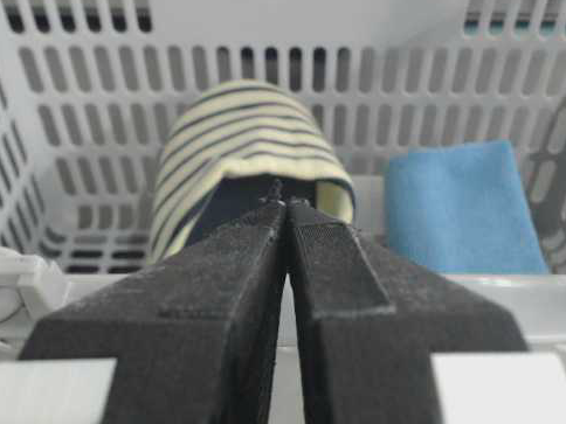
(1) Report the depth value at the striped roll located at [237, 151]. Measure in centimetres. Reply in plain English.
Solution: The distance from the camera to the striped roll located at [237, 151] is 41.5 centimetres.
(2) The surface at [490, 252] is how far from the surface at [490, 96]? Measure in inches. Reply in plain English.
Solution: The straight-line distance between the surface at [490, 96] and the surface at [490, 252] is 6.5 inches.
